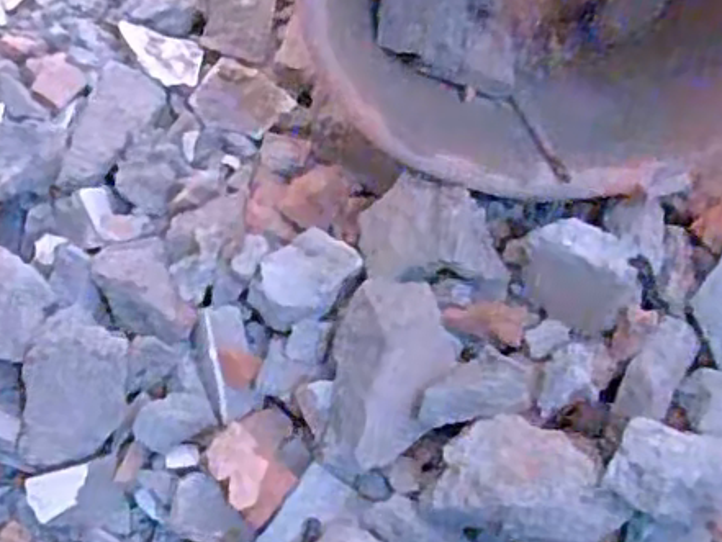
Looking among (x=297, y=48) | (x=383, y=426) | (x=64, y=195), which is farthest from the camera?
(x=297, y=48)

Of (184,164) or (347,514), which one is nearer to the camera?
(347,514)

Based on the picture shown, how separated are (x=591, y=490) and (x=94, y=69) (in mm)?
345

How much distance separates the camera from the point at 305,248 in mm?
466

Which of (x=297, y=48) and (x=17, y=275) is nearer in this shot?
(x=17, y=275)

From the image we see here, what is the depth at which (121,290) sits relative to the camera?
0.466m

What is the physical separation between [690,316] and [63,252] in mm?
305

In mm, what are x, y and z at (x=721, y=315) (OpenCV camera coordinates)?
(161, 20, 455)

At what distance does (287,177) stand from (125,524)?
0.199 metres

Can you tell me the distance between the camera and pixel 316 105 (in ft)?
1.750

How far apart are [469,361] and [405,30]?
0.508ft

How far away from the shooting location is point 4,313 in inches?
18.19

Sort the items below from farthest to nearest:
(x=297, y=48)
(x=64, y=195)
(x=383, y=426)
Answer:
(x=297, y=48)
(x=64, y=195)
(x=383, y=426)

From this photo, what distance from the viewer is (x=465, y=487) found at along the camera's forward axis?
411 millimetres

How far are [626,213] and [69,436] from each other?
0.932ft

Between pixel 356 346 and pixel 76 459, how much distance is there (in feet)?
0.493

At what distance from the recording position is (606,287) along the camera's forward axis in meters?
0.433

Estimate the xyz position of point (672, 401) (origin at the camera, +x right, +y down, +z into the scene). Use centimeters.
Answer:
(13.9, 5.9, 45.3)

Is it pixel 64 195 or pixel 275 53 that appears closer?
pixel 64 195

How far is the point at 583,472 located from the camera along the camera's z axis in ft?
1.356

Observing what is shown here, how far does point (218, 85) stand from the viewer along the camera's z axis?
53.5 centimetres

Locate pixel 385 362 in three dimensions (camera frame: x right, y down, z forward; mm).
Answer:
(10, 41, 426)

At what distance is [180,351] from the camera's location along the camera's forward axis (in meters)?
0.470
